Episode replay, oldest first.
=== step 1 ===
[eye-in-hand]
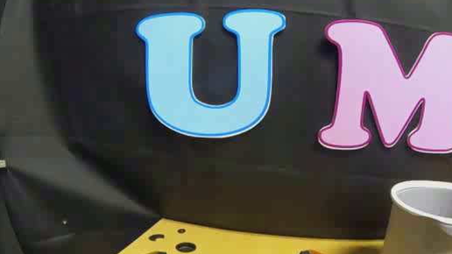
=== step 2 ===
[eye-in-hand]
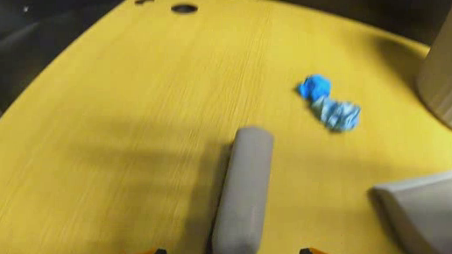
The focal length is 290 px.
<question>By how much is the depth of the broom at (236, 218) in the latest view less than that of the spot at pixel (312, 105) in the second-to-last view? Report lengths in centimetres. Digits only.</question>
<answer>35.5</answer>
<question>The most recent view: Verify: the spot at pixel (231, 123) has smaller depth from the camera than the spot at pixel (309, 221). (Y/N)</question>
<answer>N</answer>
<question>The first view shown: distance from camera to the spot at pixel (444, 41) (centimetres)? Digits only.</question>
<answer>42.6</answer>
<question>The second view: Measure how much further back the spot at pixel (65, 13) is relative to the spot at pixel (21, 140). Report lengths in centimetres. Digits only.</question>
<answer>25.2</answer>
